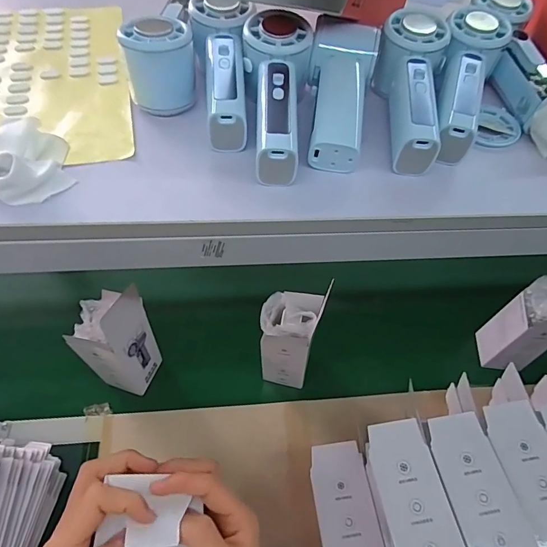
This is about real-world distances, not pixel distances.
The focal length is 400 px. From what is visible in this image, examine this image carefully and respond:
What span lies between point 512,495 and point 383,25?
49.1 cm

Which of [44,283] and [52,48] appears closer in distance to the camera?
[52,48]

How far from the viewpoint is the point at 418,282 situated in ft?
2.972

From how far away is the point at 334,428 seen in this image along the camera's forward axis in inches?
25.69

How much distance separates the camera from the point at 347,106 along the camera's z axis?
1.100 feet

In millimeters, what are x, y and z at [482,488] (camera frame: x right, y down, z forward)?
(228, 234, 431)

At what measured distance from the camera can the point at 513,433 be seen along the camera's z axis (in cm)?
46.9

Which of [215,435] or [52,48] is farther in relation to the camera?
[215,435]

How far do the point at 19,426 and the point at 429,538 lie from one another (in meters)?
0.621

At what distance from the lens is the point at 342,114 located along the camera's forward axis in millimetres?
331

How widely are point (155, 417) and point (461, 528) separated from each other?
0.467m

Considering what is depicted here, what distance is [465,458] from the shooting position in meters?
0.449

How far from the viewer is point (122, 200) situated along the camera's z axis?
1.020ft

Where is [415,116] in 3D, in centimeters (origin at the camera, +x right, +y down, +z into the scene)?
(11.2, -12.3, 31.7)

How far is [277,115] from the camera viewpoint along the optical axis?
12.17 inches

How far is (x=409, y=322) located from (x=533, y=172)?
0.616 meters

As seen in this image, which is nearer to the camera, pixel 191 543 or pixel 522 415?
pixel 191 543

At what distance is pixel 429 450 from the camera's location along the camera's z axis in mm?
455

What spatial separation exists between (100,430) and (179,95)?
0.536 meters

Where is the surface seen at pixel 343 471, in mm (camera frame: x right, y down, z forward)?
(89, 251, 505)

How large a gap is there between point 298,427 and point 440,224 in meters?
0.461

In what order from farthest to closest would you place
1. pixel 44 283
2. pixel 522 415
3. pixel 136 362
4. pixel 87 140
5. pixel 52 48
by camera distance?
1. pixel 44 283
2. pixel 136 362
3. pixel 522 415
4. pixel 52 48
5. pixel 87 140

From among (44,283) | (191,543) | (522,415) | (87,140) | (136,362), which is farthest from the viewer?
(44,283)
